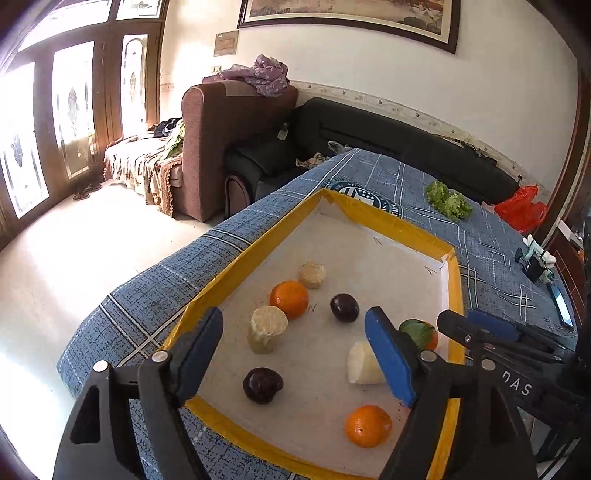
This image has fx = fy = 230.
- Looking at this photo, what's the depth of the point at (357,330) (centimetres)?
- roughly 20.3 centimetres
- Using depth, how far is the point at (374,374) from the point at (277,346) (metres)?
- roughly 0.083 metres
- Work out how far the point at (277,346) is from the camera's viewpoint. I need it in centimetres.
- roughly 17.9 centimetres
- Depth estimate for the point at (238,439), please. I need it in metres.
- roughly 0.090 metres
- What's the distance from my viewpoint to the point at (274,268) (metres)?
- roughly 0.242 metres
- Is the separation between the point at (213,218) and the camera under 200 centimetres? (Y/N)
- Y
